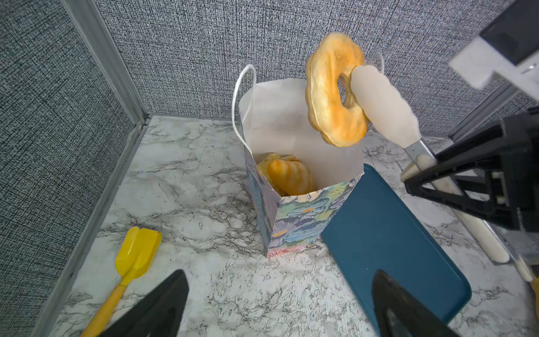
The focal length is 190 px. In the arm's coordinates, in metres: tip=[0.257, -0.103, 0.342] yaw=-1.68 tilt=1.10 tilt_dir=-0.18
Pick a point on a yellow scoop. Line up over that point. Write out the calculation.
Yellow scoop: at (143, 240)
Going straight down, the gripper lands at: (250, 308)
Offset right in the image ≈ -0.229 m
Offset up in the image ≈ 0.110 m
Image right, in the arm's axes = (cos(yaw), sin(yaw)) = (cos(-1.68), sin(-1.68)) = (-0.109, -0.994)
Image up, in the arm's axes = (-sin(yaw), cos(yaw)) = (0.994, -0.109)
Move = offset right × image right + offset up × image up = -0.229 × (-0.109, -0.994) + 0.110 × (0.994, -0.109) = (0.134, 0.216) m
Target = tip + move = (0.257, -0.103) + (0.134, 0.216) = (0.391, 0.113) m
Distance to move = √(0.134² + 0.216²) = 0.254 m
Lined up already (within 0.02 m)? 0.254 ≥ 0.02, so no
